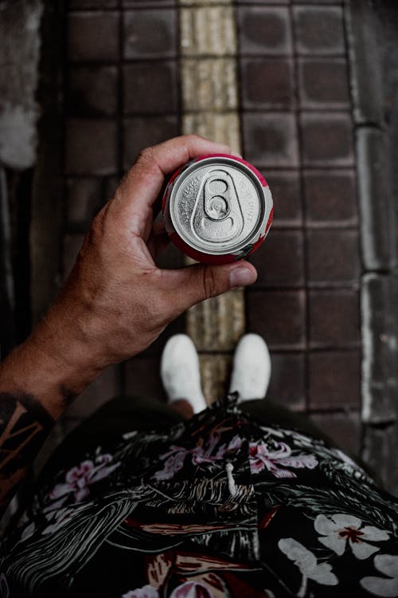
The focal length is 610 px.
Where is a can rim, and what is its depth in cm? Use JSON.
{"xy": [251, 176], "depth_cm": 34.7}
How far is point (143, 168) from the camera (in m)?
0.380
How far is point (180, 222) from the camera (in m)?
0.343
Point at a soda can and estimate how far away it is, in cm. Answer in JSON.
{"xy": [217, 209], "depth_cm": 34.3}
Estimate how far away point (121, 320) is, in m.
0.382
